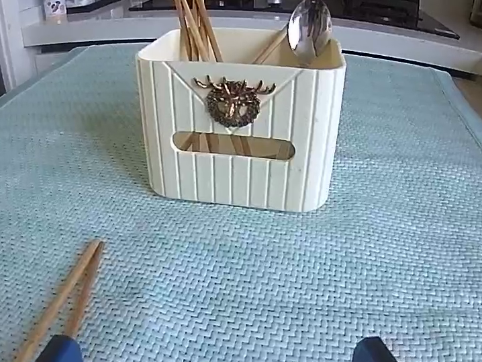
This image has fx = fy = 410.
### Measure the width of the cream holder at pixel (242,136) from the image.
roughly 6.0 in

### What distance separates the spoon at pixel (309,25) from the cream holder at pixel (242,136)?
roughly 5.4 in

